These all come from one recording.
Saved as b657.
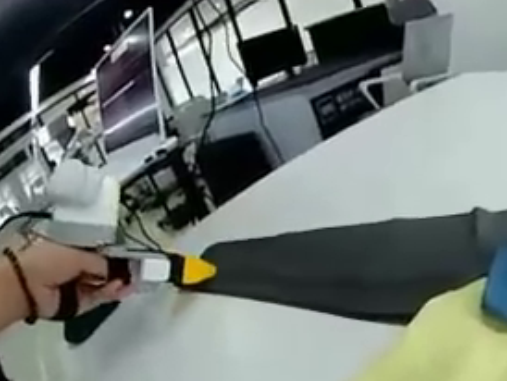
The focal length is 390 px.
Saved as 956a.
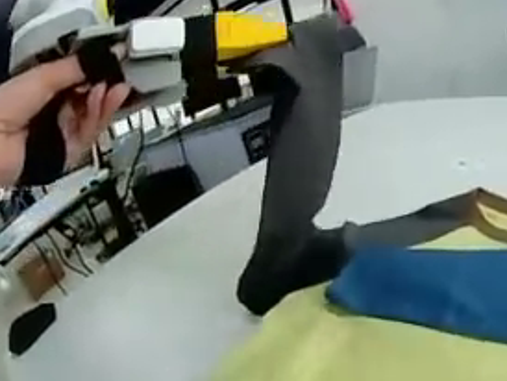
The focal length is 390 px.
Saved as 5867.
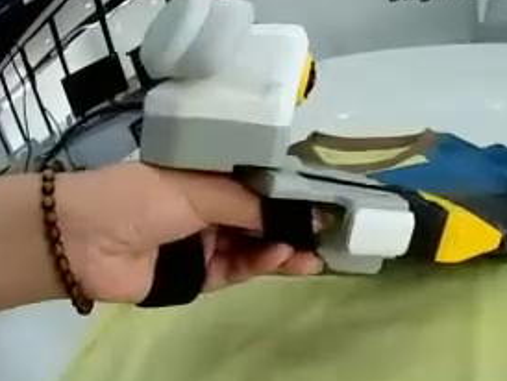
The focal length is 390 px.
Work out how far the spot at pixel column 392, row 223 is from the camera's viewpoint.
156 mm
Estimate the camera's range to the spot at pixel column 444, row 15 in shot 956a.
2317 mm
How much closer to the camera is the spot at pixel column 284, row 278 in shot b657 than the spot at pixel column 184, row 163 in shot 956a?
2418 mm
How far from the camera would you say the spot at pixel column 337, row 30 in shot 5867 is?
2629 mm
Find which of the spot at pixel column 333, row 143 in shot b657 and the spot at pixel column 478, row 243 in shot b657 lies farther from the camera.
the spot at pixel column 333, row 143 in shot b657
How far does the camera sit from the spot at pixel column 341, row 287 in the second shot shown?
290 mm
